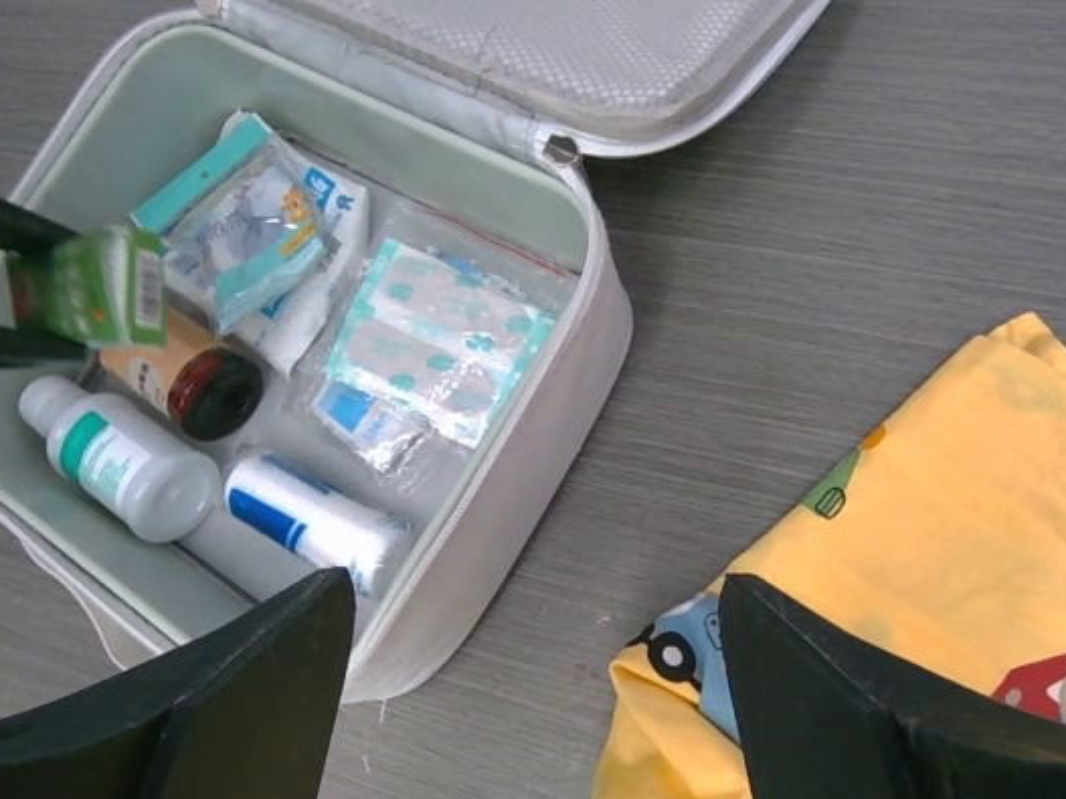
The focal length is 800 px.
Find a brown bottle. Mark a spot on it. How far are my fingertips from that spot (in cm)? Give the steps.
Where the fingertips would meet: pixel (533, 590), depth ≈ 14.9 cm
Brown bottle: pixel (195, 379), depth ≈ 34.5 cm
Forward = object depth - fingertip depth = 34.5 - 14.9 = 19.6 cm
Right of the fingertips ≈ -15.1 cm
Down from the fingertips ≈ -6.8 cm
Distance = √(forward² + right² + down²) = √(19.6² + (-15.1)² + (-6.8)²) = 25.7 cm
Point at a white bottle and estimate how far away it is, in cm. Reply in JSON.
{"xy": [158, 484], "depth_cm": 34.2}
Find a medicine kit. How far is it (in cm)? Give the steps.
Location: (387, 363)
Edges: (67, 109), (602, 405)
Size in pixels = √((602 - 67)² + (405 - 109)²) = 611 px
Physical size ≈ 26.8 cm
Distance from the camera = focal length × physical size / size in pixels = 800 × 26.8 / 611 = 35.1 cm
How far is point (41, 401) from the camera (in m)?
0.371
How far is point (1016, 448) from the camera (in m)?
0.298
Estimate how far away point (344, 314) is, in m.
0.370
